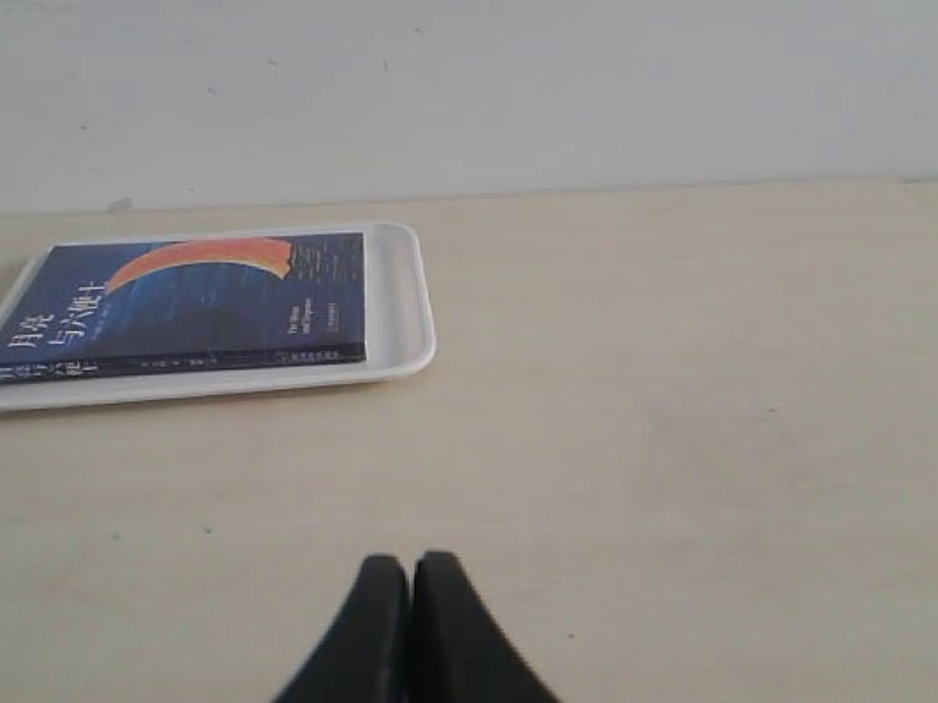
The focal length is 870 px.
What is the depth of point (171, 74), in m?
0.617
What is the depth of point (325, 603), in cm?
34.8
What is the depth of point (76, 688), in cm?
32.2
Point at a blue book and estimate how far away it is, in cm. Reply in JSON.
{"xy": [191, 302], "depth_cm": 52.3}
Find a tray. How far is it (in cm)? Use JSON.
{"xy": [406, 298], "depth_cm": 53.9}
